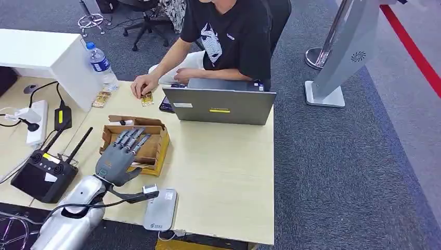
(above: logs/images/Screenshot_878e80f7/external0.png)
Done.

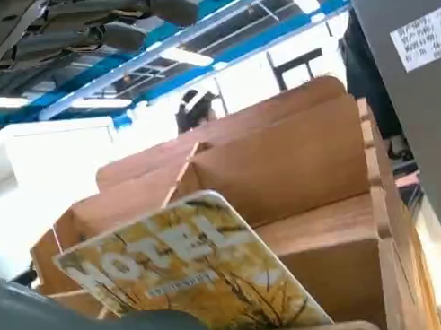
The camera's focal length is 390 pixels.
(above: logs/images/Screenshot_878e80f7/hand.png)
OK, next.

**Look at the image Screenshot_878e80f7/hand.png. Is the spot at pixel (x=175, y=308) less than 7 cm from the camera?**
no

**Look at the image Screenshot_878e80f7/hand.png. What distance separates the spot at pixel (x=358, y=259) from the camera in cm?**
11

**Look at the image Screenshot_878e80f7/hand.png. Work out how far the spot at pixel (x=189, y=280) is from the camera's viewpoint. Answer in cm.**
9

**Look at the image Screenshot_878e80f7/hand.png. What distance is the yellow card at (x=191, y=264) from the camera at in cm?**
9

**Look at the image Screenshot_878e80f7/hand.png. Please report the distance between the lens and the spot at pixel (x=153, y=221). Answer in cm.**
8

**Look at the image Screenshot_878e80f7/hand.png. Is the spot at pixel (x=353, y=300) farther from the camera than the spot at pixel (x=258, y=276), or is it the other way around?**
spot at pixel (x=353, y=300)

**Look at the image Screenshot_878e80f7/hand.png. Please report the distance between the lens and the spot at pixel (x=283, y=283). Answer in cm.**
9

